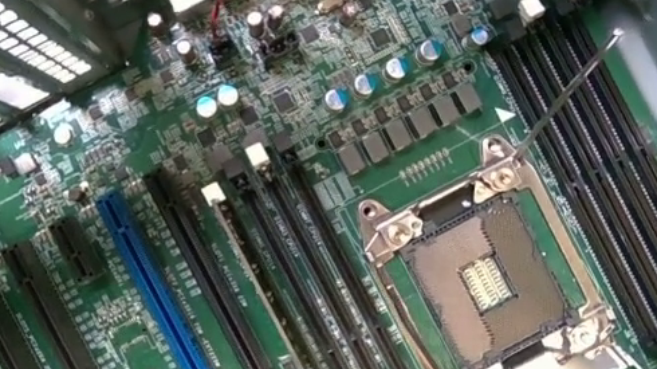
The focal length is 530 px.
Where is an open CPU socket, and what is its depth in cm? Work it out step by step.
Location: (492, 282)
Endpoints: (404, 334), (576, 243)
Size in pixels = √((576 − 404)² + (334 − 243)²) = 195 px
Actual size ≈ 7.9 cm
Distance = focal length × actual size / size in pixels = 530 × 7.9 / 195 = 21.5 cm
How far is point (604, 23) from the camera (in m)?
0.210
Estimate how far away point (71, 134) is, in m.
0.208
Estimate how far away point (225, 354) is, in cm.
21.0
